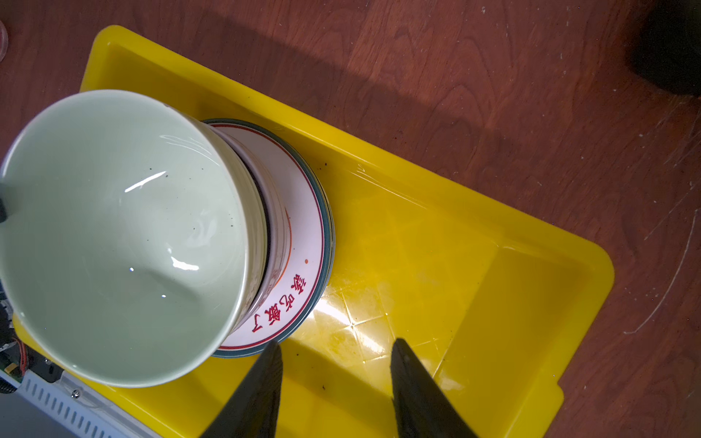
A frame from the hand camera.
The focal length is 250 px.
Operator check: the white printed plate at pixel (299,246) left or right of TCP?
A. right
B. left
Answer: B
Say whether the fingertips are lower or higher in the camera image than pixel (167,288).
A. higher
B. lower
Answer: B
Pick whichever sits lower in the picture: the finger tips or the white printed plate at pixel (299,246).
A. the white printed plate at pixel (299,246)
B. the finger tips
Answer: B
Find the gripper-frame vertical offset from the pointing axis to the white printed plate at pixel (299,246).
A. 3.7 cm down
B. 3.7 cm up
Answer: A
